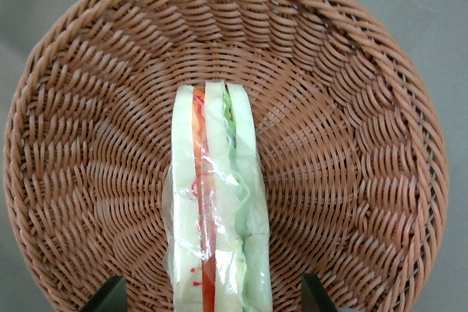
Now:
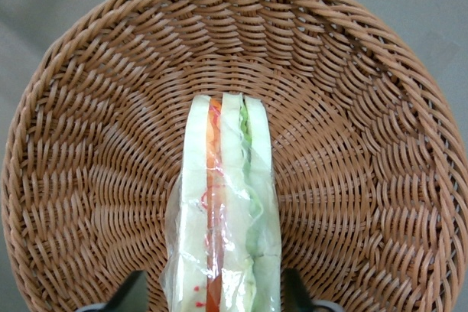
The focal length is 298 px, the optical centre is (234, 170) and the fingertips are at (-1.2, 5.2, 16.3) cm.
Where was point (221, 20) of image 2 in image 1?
[196, 9]
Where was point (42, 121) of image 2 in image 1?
[34, 124]
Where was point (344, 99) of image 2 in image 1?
[324, 77]
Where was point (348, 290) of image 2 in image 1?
[340, 257]
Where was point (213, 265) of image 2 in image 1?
[206, 248]
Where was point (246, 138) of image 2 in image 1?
[230, 125]
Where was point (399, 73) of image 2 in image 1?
[372, 49]
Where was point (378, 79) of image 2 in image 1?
[353, 56]
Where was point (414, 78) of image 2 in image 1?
[388, 54]
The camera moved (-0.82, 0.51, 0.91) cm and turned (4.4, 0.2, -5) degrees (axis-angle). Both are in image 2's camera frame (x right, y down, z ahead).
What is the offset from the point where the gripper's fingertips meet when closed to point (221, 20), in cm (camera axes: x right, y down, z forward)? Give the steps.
Same point in image 1: (196, 9)
Lens distortion: small
Corrected for the turn = (196, 9) rotated by (-4.4, -0.2, 5) degrees = (209, 35)
Shift in y = 35 − 20 = 15 px
Pixels from centre = 35 − 170 = -135 px
Depth = (focal length × move down − pixels from centre × move ahead) ÷ shift = (298 × 0.51 − (-135) × 0.91) ÷ 15 = (151.98 − (-122.85)) ÷ 15 = 274.83 ÷ 15 = 18.3 cm
Right of the camera = (x − centre x) × depth ÷ focal length = (221 − 234) × 18.3 ÷ 298 = -0.8 cm
Down from the camera = (y − centre y) × depth ÷ focal length = (20 − 170) × 18.3 ÷ 298 = -9.2 cm
Offset = (right, down, depth) − fingertips = (-0.8, -9.2, 18.3) − (-1.2, 5.2, 16.3) = (0.4, -14.4, 2.0) cm
Would closing now pinch that exact spot? no
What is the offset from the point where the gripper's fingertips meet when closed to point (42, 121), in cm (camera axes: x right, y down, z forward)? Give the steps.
Same point in image 1: (34, 124)
Lens distortion: small
Corrected for the turn = (34, 124) rotated by (-4.4, -0.2, 5) degrees = (38, 130)
Shift in y = 130 − 121 = 9 px, too small to triangulate
Depth ≈ 20.3 cm
Right of the camera = (x − centre x) × depth ÷ focal length = (42 − 234) × 20.3 ÷ 298 = -13.1 cm
Down from the camera = (y − centre y) × depth ÷ focal length = (121 − 170) × 20.3 ÷ 298 = -3.3 cm
Offset = (right, down, depth) − fingertips = (-13.1, -3.3, 20.3) − (-1.2, 5.2, 16.3) = (-11.9, -8.5, 4.0) cm
Would closing now pinch that exact spot? no
